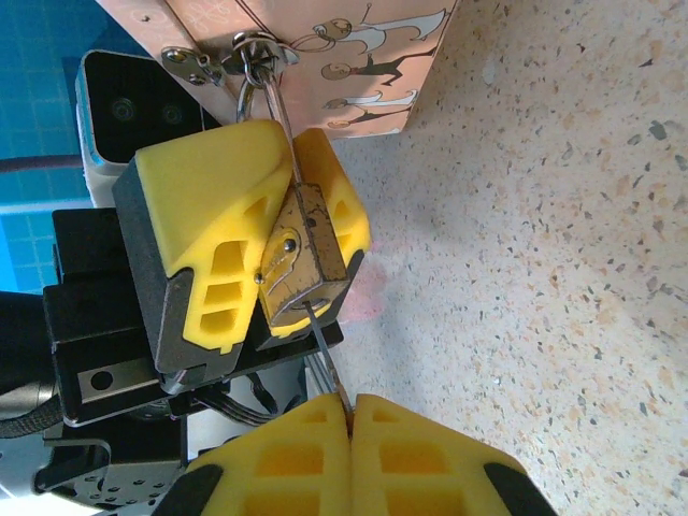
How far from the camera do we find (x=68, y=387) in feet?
0.41

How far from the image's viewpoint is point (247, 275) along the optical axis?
108mm

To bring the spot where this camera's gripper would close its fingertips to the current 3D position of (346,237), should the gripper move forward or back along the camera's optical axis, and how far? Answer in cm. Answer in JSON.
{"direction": "forward", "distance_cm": 2.3}

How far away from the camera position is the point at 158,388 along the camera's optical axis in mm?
139

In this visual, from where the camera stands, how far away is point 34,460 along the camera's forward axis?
22.0 centimetres

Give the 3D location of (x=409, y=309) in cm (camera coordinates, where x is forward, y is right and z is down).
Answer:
(25.2, 3.8, 2.8)

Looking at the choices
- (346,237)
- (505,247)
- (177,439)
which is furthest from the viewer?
(177,439)

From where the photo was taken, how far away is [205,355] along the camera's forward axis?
12.1cm

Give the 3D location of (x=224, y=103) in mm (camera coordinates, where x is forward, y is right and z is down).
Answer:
(141, -41, -53)

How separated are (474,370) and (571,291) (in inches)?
2.84

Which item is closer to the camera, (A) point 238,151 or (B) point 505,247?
(A) point 238,151

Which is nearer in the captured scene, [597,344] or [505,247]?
[597,344]

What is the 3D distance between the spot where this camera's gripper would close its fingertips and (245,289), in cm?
4.3

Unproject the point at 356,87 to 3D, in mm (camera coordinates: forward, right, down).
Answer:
(149, 4, -62)

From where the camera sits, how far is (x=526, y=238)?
0.471 ft

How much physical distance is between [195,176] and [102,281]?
0.220 ft

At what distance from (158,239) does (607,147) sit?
0.11m

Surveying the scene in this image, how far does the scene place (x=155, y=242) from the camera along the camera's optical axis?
97 mm

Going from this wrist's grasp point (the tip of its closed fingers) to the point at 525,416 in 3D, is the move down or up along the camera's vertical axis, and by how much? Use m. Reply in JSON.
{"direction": "down", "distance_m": 0.022}

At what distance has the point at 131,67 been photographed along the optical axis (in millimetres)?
159

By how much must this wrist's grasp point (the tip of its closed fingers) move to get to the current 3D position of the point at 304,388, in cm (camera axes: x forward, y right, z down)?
(64.2, -7.3, 18.6)

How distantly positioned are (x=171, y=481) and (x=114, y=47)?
57.5 centimetres

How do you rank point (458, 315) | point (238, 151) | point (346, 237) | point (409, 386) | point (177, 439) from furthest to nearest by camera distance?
point (409, 386) → point (177, 439) → point (458, 315) → point (346, 237) → point (238, 151)

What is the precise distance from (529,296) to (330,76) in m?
0.10

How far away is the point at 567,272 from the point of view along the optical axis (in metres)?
0.13

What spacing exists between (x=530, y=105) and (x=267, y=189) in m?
0.09

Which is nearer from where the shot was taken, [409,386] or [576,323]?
[576,323]
